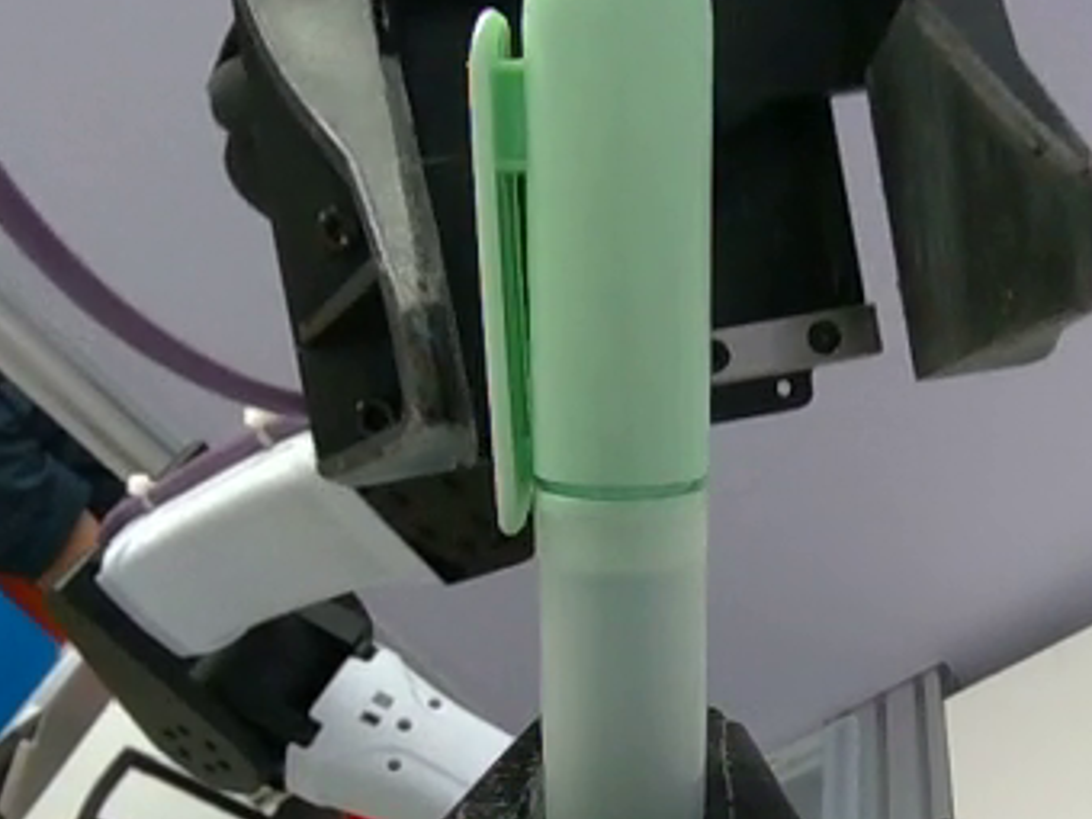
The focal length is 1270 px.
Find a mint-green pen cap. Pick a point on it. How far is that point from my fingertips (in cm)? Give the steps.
Where the fingertips would meet: pixel (637, 748), depth ~ 14.9 cm
Mint-green pen cap: pixel (589, 130), depth ~ 9.2 cm
Ahead = object depth - fingertip depth = 9.2 - 14.9 = -5.7 cm
Right of the fingertips ~ -0.1 cm
Down from the fingertips ~ -5.2 cm
Straight-line distance = sqrt(ahead**2 + right**2 + down**2) = sqrt((-5.7)**2 + (-0.1)**2 + (-5.2)**2) = 7.7 cm
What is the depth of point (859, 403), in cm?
73.0
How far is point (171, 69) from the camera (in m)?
0.65
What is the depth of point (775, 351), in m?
0.22
